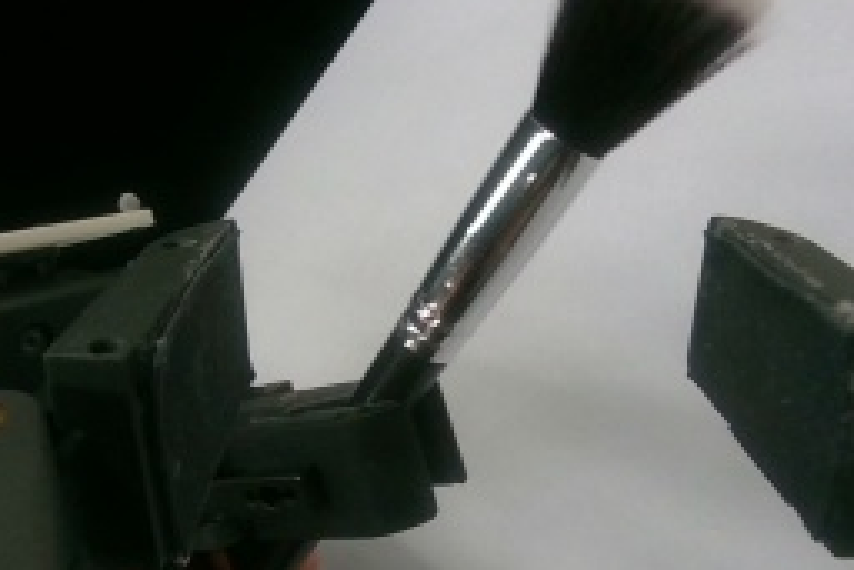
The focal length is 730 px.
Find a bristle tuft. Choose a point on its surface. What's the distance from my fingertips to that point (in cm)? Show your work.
Where the fingertips would meet: pixel (476, 331), depth ≈ 11.2 cm
Bristle tuft: pixel (662, 5), depth ≈ 9.6 cm
Forward = object depth − fingertip depth = 9.6 − 11.2 = -1.6 cm
Right of the fingertips ≈ 2.4 cm
Down from the fingertips ≈ -4.5 cm
Total distance = √(forward² + right² + down²) = √((-1.6)² + 2.4² + (-4.5)²) = 5.3 cm
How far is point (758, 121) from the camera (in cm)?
24.3
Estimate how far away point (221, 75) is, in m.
1.112
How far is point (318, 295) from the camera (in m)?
0.371
